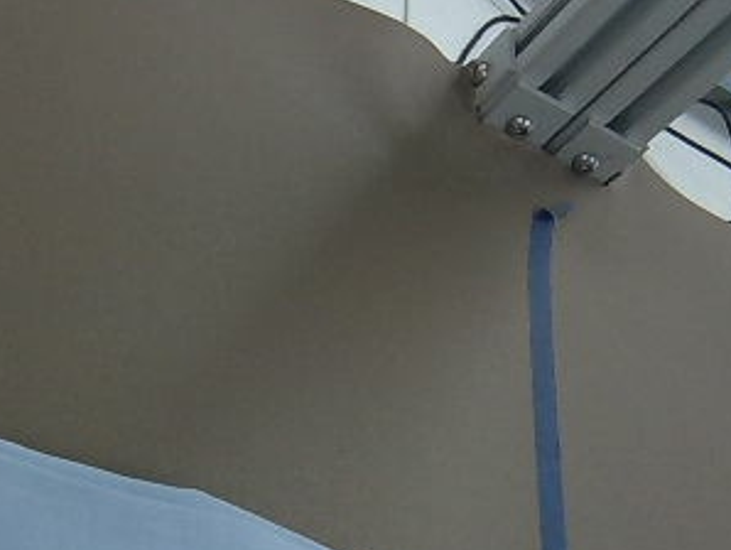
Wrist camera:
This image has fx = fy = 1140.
i need the depth for the point at (442, 20)
Answer: Approx. 0.695 m
Please tell me the depth of the point at (614, 229) as seen from the camera.
Answer: Approx. 0.464 m
For the log: distance between the point at (361, 418) and the point at (177, 246)?
Answer: Approx. 0.073 m
Can you tell how far the point at (361, 418) is from the camera?
Answer: Approx. 0.333 m
Which would the camera see as farther away: the point at (695, 165) or the point at (94, 369)?
Answer: The point at (695, 165)
Checking: how far is the point at (695, 165) from the point at (614, 229)?
Answer: Approx. 0.300 m
